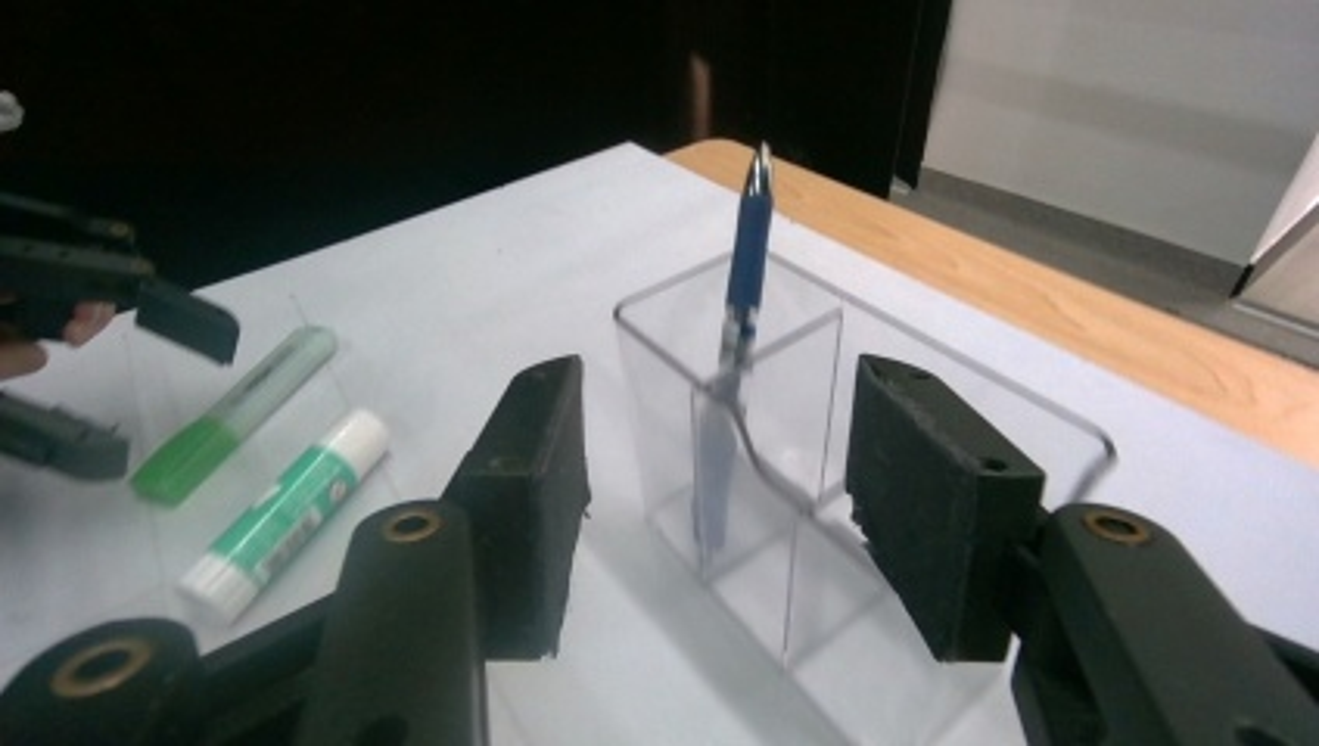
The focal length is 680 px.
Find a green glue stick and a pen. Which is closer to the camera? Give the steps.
Green glue stick: pixel (272, 529), depth ~ 25.6 cm
Pen: pixel (717, 439), depth ~ 18.6 cm
Depths: 18.6 < 25.6
Answer: pen
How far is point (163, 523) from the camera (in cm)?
29.1
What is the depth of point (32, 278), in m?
0.252
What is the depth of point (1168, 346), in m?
0.359
